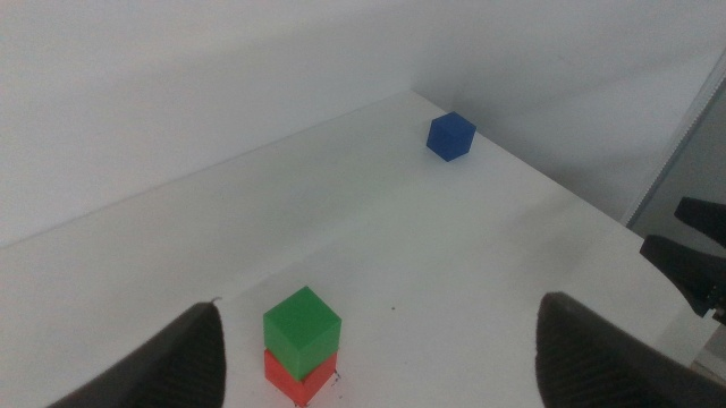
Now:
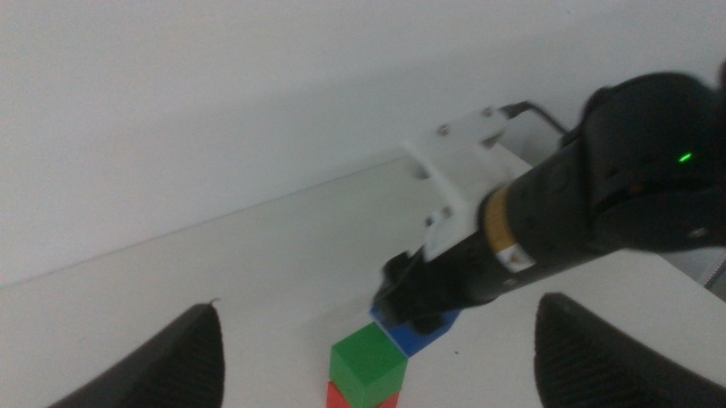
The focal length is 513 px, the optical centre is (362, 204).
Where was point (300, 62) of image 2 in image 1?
[213, 23]
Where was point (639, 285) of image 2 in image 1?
[563, 229]
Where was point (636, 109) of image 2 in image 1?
moved
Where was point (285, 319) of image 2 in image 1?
[219, 291]
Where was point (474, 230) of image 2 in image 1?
moved
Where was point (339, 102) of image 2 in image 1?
[261, 64]
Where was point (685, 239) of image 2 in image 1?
moved
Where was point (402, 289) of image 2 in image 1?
moved
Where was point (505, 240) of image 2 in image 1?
moved
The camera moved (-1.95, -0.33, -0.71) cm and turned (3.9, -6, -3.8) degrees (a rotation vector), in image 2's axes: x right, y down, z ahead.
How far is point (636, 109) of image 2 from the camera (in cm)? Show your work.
Same point in image 1: it moved, so can't triangulate
Depth by eye ~ 20.3 cm
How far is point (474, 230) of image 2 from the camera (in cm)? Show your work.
Same point in image 1: it moved, so can't triangulate
Depth by eye ~ 27.1 cm
